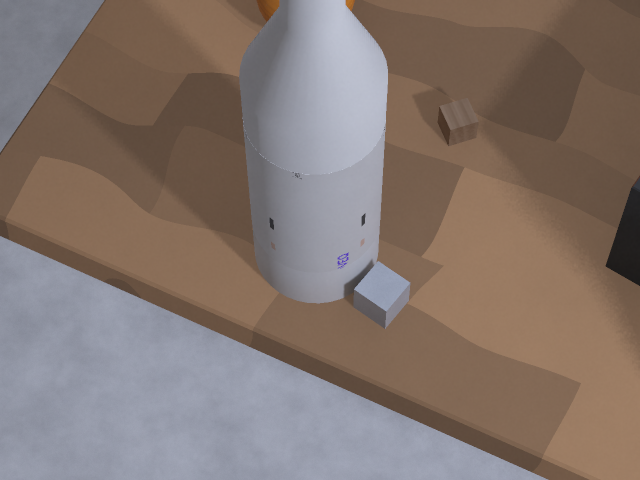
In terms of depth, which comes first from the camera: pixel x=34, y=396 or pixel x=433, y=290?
pixel x=433, y=290
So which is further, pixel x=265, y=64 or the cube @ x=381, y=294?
the cube @ x=381, y=294
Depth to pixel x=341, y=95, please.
77.1 cm
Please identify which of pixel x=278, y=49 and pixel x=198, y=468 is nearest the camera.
pixel x=278, y=49
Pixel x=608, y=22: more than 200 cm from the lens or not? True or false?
false
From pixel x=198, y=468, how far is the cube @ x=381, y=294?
93.2 cm
